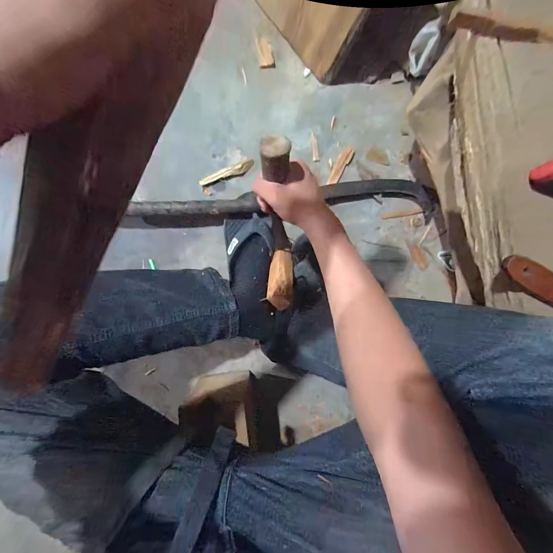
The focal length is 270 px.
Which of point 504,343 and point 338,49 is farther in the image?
point 338,49

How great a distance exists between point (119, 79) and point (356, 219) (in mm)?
545

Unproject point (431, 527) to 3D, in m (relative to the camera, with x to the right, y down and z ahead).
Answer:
(0.096, 0.156, 0.170)

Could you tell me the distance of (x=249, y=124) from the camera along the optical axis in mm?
600

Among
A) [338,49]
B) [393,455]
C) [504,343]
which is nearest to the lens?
[393,455]

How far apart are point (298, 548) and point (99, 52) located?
0.43 metres

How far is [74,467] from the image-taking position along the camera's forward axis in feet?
1.06

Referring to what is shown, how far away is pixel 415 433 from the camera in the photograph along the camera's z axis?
0.640ft

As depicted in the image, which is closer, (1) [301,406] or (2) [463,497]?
(2) [463,497]

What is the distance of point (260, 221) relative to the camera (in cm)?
52.8

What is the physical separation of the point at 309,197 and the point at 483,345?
0.768 feet

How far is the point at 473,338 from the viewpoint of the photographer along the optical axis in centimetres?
25.3

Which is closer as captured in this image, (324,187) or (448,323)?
(448,323)

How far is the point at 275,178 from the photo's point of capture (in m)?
0.33

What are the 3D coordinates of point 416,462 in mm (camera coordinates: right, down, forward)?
(96, 128, 188)

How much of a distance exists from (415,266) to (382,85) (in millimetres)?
402

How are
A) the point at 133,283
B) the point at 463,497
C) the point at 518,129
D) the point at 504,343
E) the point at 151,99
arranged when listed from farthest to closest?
the point at 133,283, the point at 518,129, the point at 504,343, the point at 463,497, the point at 151,99

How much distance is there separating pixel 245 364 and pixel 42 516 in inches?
13.97

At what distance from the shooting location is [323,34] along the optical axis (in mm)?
540

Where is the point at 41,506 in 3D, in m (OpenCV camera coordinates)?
(-0.253, 0.248, 0.296)

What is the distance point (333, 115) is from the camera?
1.961 ft

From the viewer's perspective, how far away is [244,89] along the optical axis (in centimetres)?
59.7

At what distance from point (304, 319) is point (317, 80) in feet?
1.70
